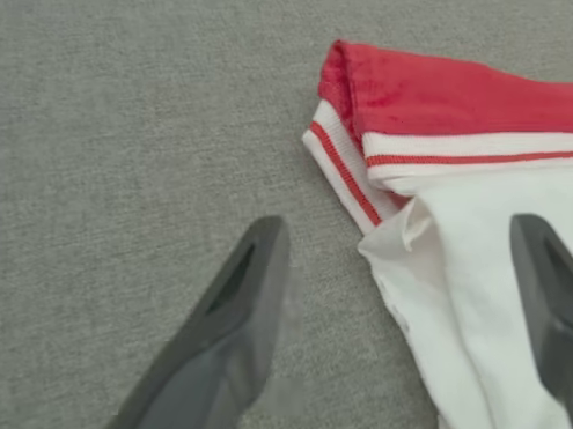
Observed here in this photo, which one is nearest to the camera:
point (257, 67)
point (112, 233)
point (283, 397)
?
point (283, 397)

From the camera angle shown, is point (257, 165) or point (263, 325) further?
point (257, 165)

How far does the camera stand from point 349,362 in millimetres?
155

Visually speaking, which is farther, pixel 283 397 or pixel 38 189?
pixel 38 189

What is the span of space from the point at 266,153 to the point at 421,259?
66 mm

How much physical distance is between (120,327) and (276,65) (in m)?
0.11

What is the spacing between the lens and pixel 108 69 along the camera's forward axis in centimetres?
21.5

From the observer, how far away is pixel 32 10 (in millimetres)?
236

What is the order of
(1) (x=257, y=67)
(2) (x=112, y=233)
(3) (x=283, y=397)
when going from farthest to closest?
(1) (x=257, y=67)
(2) (x=112, y=233)
(3) (x=283, y=397)

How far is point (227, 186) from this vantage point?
18.7 centimetres

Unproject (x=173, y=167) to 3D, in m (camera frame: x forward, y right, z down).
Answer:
(0.190, -0.035, -0.015)

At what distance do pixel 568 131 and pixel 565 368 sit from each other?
13.6cm

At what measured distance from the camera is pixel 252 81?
0.705 feet

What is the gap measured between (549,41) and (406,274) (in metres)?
0.15

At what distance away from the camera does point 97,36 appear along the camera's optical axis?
0.23 meters

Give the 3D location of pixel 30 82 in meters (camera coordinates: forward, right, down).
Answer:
(0.210, -0.084, -0.045)

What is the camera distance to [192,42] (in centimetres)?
22.8

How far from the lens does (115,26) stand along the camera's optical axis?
232 millimetres

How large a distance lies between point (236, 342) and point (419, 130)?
0.12 m

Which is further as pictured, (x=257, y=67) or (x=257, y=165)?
(x=257, y=67)

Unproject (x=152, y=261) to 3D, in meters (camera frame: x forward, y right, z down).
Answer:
(0.171, -0.036, 0.013)

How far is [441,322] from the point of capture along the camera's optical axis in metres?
0.15

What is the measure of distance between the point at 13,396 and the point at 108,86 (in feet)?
0.35
